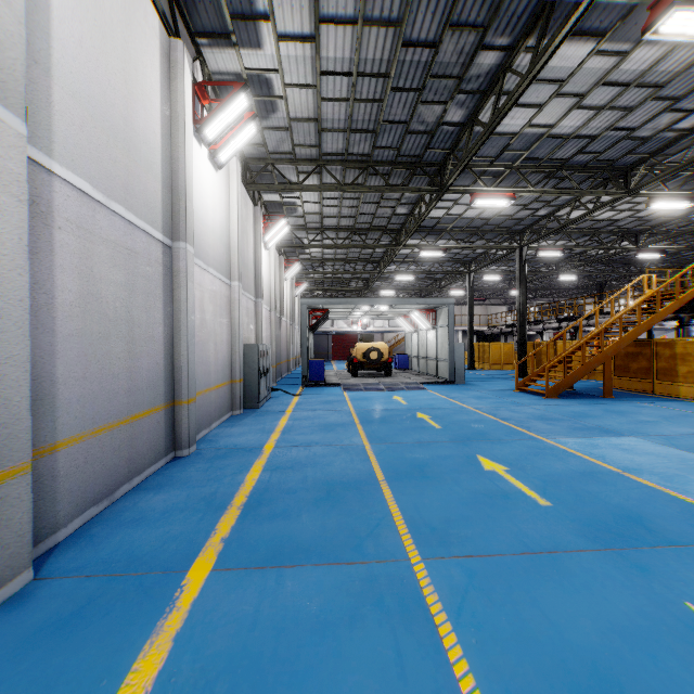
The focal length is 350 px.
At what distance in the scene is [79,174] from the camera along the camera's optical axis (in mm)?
4141

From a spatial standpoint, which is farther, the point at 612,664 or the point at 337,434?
the point at 337,434

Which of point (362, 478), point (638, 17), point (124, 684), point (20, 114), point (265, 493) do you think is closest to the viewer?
point (124, 684)

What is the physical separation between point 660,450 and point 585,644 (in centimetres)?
617

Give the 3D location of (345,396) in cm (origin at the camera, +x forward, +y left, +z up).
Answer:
(1443, 7, -205)

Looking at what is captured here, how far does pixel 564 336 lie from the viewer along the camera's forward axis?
15438mm

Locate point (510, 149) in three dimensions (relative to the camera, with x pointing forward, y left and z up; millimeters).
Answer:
(12625, -5938, 7200)

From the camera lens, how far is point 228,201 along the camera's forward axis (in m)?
10.6

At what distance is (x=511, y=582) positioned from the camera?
3039mm

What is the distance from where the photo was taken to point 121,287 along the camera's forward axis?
498 cm

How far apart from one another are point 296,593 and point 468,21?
1081 cm

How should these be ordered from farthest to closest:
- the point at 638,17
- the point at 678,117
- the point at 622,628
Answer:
1. the point at 678,117
2. the point at 638,17
3. the point at 622,628

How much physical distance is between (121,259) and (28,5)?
104 inches

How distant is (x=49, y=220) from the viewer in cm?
368

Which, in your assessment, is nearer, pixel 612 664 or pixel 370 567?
pixel 612 664

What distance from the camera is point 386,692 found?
2092 mm

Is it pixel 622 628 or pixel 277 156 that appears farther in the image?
pixel 277 156

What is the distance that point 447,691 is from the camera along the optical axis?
2094 mm

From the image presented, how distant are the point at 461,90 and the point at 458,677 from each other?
12101mm

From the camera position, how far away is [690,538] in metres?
3.70

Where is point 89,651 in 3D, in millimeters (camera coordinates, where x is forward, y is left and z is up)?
(2400, 1782, -2104)

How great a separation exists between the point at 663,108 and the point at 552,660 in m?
14.9

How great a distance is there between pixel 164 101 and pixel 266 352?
27.3 ft
